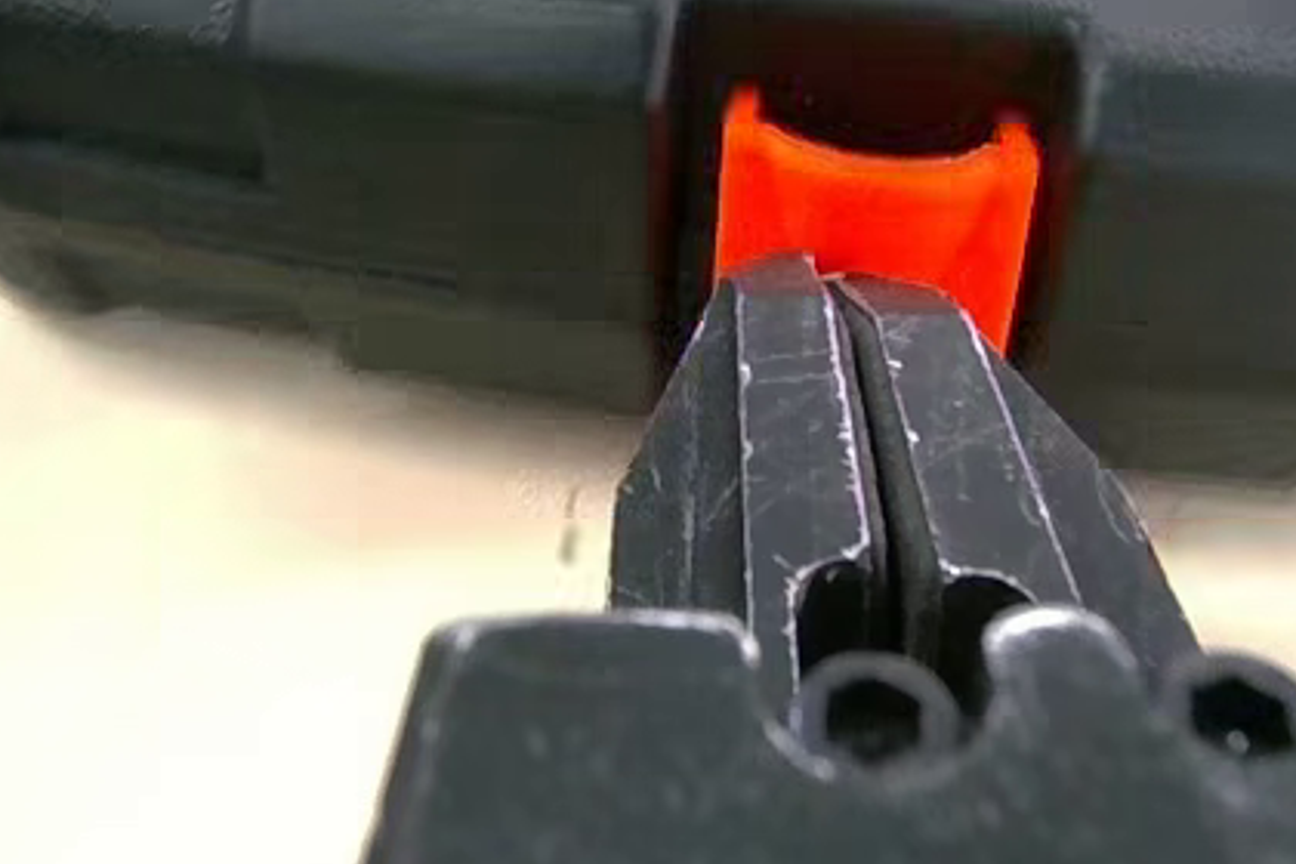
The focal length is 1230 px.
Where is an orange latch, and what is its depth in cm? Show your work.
Position in the image: (877, 211)
Opposite edges: (721, 178), (1030, 238)
Apparent size = √((1030 - 721)² + (238 - 178)²) = 315 px
Real size ≈ 2.8 cm
Depth = focal length · real size / apparent size = 1230 · 2.8 / 315 = 10.9 cm
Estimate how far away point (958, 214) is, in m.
0.11
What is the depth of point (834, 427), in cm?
7.1
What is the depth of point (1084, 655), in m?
0.05
